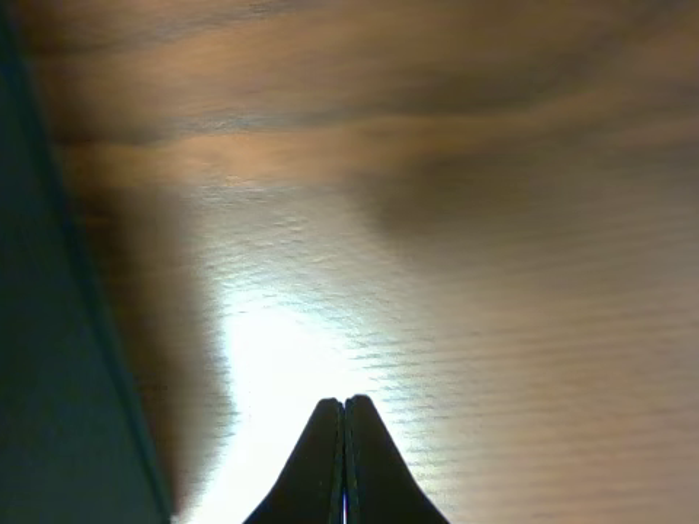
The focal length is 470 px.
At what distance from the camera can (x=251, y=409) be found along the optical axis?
150 millimetres

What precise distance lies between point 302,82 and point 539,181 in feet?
0.223

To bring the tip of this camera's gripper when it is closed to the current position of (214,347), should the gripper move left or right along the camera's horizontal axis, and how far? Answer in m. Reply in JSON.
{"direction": "left", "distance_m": 0.039}

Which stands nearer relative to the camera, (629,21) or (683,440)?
(629,21)

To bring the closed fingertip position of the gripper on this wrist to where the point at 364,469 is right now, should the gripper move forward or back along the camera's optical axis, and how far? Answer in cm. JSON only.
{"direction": "back", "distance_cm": 3.0}

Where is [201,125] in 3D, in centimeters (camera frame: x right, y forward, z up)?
(-4.1, 13.0, 3.8)

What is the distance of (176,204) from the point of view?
0.446ft

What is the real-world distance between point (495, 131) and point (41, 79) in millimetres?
127

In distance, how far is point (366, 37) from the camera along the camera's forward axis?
0.121 meters

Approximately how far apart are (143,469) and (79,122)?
110 mm

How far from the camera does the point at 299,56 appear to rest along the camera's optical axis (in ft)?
0.404

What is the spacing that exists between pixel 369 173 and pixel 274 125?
2.9 centimetres

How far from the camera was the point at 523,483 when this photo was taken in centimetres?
14.7

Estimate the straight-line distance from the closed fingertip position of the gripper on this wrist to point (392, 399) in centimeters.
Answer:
5.2

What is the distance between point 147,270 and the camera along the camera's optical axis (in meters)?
0.142

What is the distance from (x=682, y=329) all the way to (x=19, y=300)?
0.183m

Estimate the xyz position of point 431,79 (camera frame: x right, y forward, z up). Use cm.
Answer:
(2.1, 12.1, 4.7)

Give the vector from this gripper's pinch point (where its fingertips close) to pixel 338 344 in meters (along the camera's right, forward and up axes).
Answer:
(-0.001, 0.047, 0.010)

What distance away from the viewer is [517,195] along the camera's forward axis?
4.97 inches

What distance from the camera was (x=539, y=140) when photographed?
123mm

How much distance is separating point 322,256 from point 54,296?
0.260 ft

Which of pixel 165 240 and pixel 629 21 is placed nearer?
pixel 629 21

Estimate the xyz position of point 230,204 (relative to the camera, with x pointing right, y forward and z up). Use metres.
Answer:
(-0.034, 0.134, 0.016)

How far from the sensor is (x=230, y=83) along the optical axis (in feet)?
0.415
